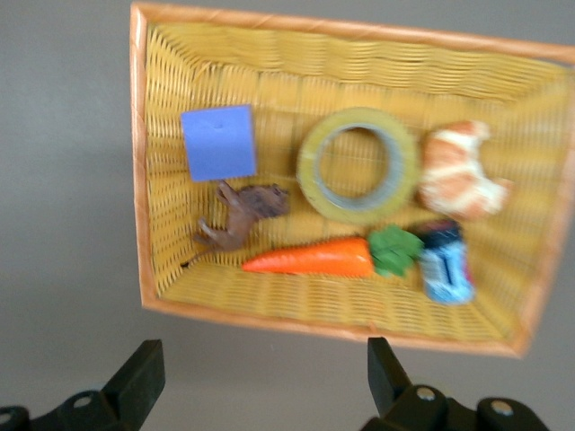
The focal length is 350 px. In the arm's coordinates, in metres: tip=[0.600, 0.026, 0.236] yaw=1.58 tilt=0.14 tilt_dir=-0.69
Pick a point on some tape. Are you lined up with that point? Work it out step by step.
Tape: at (368, 208)
Spot straight below the gripper: (296, 225)
Offset right in the image ≈ 0.073 m
Offset up in the image ≈ 0.026 m
Image right, in the arm's axes = (cos(yaw), sin(yaw)) = (cos(1.58), sin(1.58)) = (-0.009, 1.000)
Image up, in the arm's axes = (-sin(yaw), cos(yaw)) = (-1.000, -0.009)
Move = offset right × image right + offset up × image up = 0.073 × (-0.009, 1.000) + 0.026 × (-1.000, -0.009) = (-0.027, 0.073) m
Goal = tip + move = (0.600, 0.026) + (-0.027, 0.073) = (0.573, 0.099) m
Distance to move = √((-0.027)² + 0.073²) = 0.078 m
Lined up (within 0.02 m)? 0.078 ≥ 0.02, so no
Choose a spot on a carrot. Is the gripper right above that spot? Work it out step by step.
Carrot: at (342, 256)
Spot straight below the gripper: (296, 225)
Offset right in the image ≈ 0.050 m
Offset up in the image ≈ -0.026 m
Image right, in the arm's axes = (cos(yaw), sin(yaw)) = (cos(1.58), sin(1.58)) = (-0.009, 1.000)
Image up, in the arm's axes = (-sin(yaw), cos(yaw)) = (-1.000, -0.009)
Move = offset right × image right + offset up × image up = 0.050 × (-0.009, 1.000) + (-0.026) × (-1.000, -0.009) = (0.026, 0.050) m
Goal = tip + move = (0.600, 0.026) + (0.026, 0.050) = (0.626, 0.076) m
Distance to move = √(0.026² + 0.050²) = 0.056 m
Lined up (within 0.02 m)? 0.056 ≥ 0.02, so no
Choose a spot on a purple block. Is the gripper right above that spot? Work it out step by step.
Purple block: at (218, 134)
Spot straight below the gripper: (296, 225)
Offset right in the image ≈ -0.064 m
Offset up in the image ≈ 0.099 m
Image right, in the arm's axes = (cos(yaw), sin(yaw)) = (cos(1.58), sin(1.58)) = (-0.009, 1.000)
Image up, in the arm's axes = (-sin(yaw), cos(yaw)) = (-1.000, -0.009)
Move = offset right × image right + offset up × image up = -0.064 × (-0.009, 1.000) + 0.099 × (-1.000, -0.009) = (-0.098, -0.065) m
Goal = tip + move = (0.600, 0.026) + (-0.098, -0.065) = (0.502, -0.039) m
Distance to move = √((-0.098)² + (-0.065)²) = 0.118 m
Lined up (within 0.02 m)? 0.118 ≥ 0.02, so no
